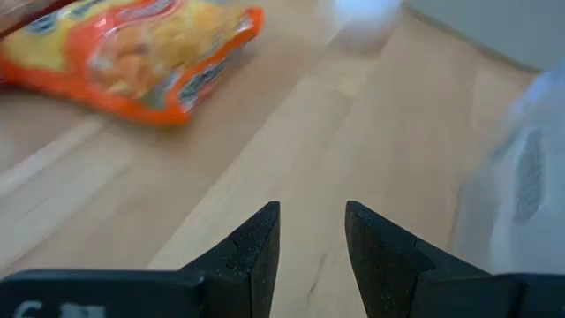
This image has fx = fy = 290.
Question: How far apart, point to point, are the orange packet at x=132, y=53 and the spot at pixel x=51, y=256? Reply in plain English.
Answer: Straight-line distance, the orange packet at x=132, y=53 to the spot at pixel x=51, y=256: 111 millimetres.

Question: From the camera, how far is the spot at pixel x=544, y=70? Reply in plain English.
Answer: Seen from the camera, the spot at pixel x=544, y=70 lies at a depth of 302 millimetres.

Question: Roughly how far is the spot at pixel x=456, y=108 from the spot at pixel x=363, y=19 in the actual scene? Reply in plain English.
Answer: The distance from the spot at pixel x=456, y=108 to the spot at pixel x=363, y=19 is 143 millimetres.

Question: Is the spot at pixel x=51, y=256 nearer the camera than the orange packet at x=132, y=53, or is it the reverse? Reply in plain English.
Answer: Of the spot at pixel x=51, y=256 and the orange packet at x=132, y=53, the lower depth value goes to the spot at pixel x=51, y=256.

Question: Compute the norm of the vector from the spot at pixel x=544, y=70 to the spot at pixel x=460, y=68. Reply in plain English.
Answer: Taking depth into account, the spot at pixel x=544, y=70 and the spot at pixel x=460, y=68 are 99 millimetres apart.

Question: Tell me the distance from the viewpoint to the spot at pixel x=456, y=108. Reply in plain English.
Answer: The camera's distance to the spot at pixel x=456, y=108 comes out to 248 millimetres.

